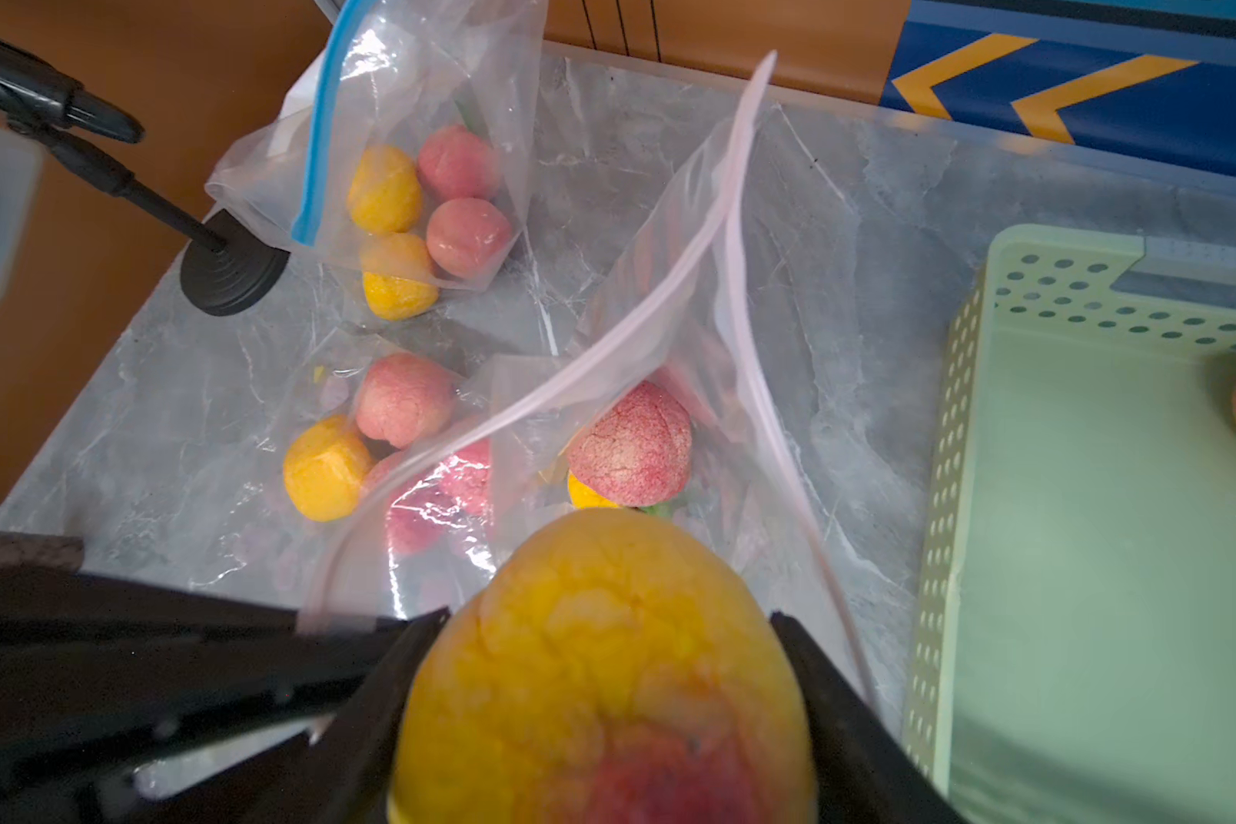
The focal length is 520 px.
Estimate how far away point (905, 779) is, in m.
0.06
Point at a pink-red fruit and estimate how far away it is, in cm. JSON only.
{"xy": [632, 445], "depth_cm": 24.2}
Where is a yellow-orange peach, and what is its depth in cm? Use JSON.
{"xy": [605, 685], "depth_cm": 6.9}
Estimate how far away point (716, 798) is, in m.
0.06
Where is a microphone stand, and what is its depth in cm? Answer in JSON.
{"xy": [231, 273], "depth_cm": 48.9}
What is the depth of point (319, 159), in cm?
25.8
